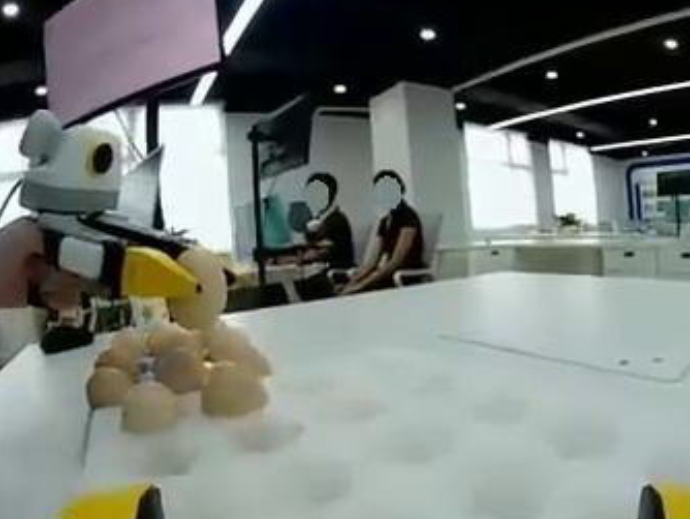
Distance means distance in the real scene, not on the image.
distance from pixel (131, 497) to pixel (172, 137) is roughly 5.19 m
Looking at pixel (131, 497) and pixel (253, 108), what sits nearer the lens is pixel (131, 497).
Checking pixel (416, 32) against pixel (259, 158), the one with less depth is pixel (259, 158).
